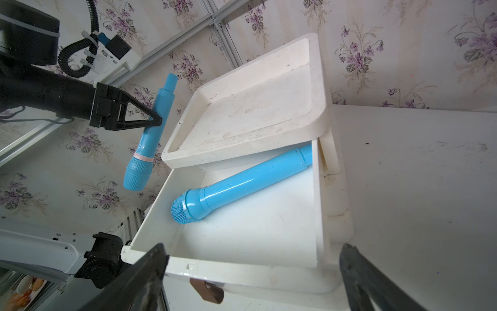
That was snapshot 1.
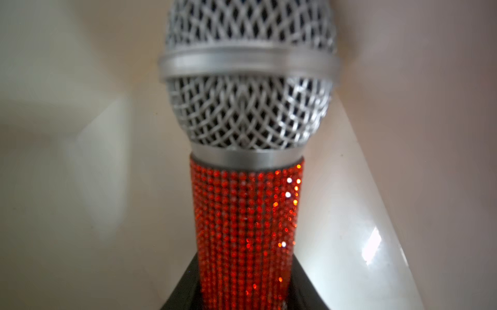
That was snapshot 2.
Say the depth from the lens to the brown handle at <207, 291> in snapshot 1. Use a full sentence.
The estimated depth of the brown handle at <207, 291> in snapshot 1 from the camera is 167 millimeters.
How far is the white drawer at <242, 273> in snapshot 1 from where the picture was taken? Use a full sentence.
Measured from the camera, the white drawer at <242, 273> in snapshot 1 is 138 millimeters away.
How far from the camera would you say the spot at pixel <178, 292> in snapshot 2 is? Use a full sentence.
From the look of it, the spot at pixel <178, 292> in snapshot 2 is 62 millimeters from the camera.
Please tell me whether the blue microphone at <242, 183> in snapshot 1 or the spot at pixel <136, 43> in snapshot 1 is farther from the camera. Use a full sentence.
As for the blue microphone at <242, 183> in snapshot 1 and the spot at pixel <136, 43> in snapshot 1, the farther away is the spot at pixel <136, 43> in snapshot 1.
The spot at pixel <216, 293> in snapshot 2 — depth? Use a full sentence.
The distance between the lens and the spot at pixel <216, 293> in snapshot 2 is 59 millimeters.
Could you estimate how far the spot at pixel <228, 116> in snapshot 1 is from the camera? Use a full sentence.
Along the camera's viewing axis, the spot at pixel <228, 116> in snapshot 1 is 314 millimeters out.
